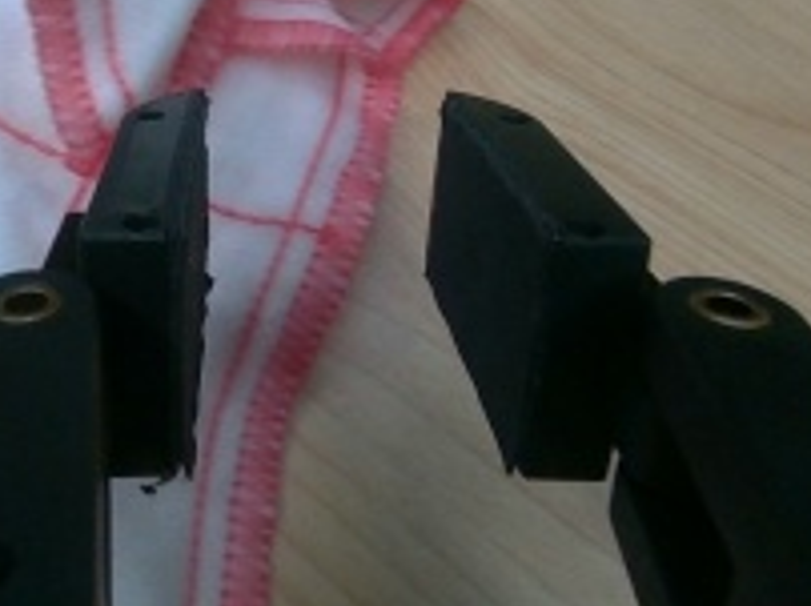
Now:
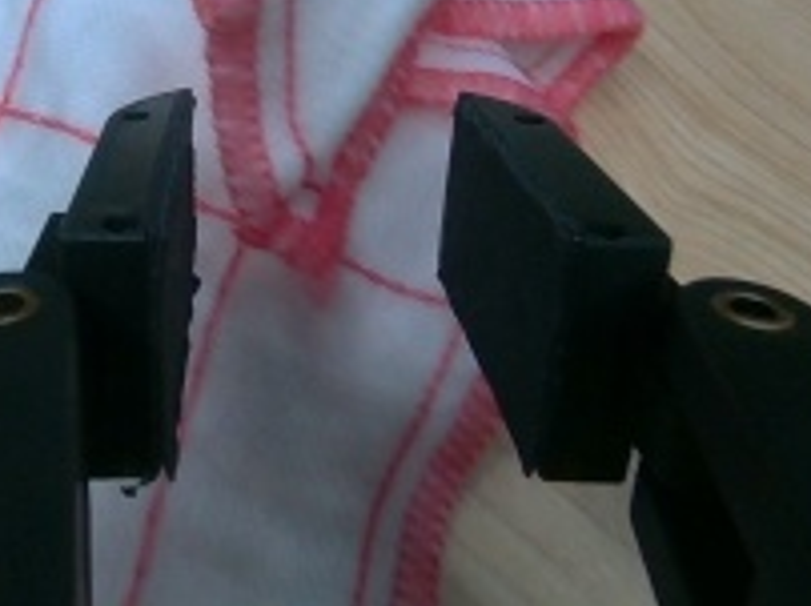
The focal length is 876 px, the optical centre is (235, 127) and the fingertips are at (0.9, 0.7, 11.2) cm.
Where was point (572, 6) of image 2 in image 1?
out of view
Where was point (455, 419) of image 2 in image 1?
[283, 325]
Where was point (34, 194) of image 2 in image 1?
out of view
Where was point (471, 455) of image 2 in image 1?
[305, 359]
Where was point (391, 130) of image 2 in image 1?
[218, 73]
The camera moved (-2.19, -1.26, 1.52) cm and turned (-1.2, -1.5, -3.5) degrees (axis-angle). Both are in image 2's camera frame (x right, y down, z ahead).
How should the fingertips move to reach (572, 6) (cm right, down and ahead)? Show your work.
Same point in image 1: out of view, so can't triangulate
Depth ≈ 14.9 cm
Right of the camera = (x − centre x) × depth ÷ focal length = (572 − 235) × 14.9 ÷ 876 = 5.7 cm
Down from the camera = (y − centre y) × depth ÷ focal length = (6 − 127) × 14.9 ÷ 876 = -2.1 cm
From the fingertips = (right, down, depth) − fingertips = (5.7, -2.1, 14.9) − (0.9, 0.7, 11.2) = (4.8, -2.8, 3.7) cm
Is that point where the fingertips would close? no
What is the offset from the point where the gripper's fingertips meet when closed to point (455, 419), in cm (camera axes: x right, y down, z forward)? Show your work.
Same point in image 1: (283, 325)
Lens distortion: small
Corrected for the turn = (283, 325) rotated by (1.2, 1.5, 3.5) degrees = (294, 309)
Disparity in x = 294 − 455 = -161 px
Pixels from centre = 294 − 235 = 59 px
Depth = (focal length × move right − pixels from centre × move ahead) ÷ disparity = (876 × (-2.19) − 59 × 1.52) ÷ (-161) = (-1918.44 − 89.68) ÷ (-161) = -2008.12 ÷ (-161) = 12.5 cm
Right of the camera = (x − centre x) × depth ÷ focal length = (455 − 235) × 12.5 ÷ 876 = 3.1 cm
Down from the camera = (y − centre y) × depth ÷ focal length = (419 − 127) × 12.5 ÷ 876 = 4.2 cm
From the fingertips = (right, down, depth) − fingertips = (3.1, 4.2, 12.5) − (0.9, 0.7, 11.2) = (2.2, 3.5, 1.3) cm
Is that point where the fingertips would close? no
